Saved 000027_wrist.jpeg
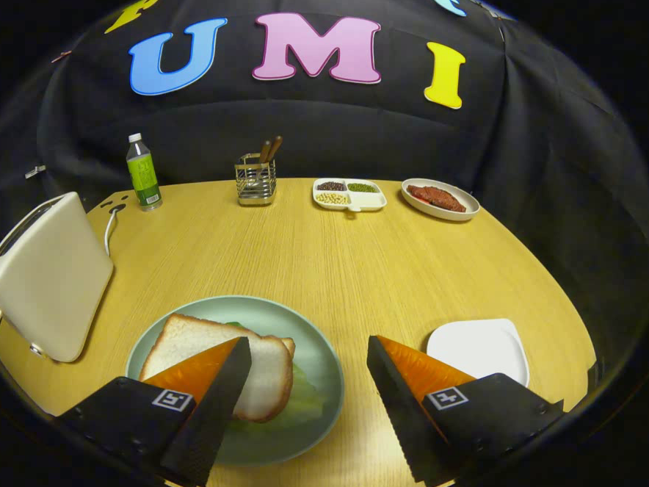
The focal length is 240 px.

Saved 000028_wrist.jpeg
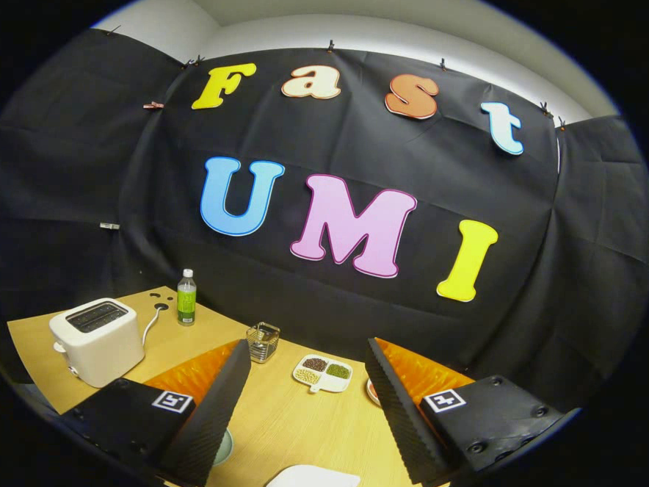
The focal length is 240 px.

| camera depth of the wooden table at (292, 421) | 36.3 centimeters |
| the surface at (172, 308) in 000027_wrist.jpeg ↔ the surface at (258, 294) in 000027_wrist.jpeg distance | 11.3 centimeters |
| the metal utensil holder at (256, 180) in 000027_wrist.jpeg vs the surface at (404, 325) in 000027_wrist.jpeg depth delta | 20.7 centimeters |
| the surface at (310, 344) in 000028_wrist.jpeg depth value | 75.8 centimeters |
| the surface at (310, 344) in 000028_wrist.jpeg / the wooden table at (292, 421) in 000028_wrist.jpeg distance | 39.6 centimeters |
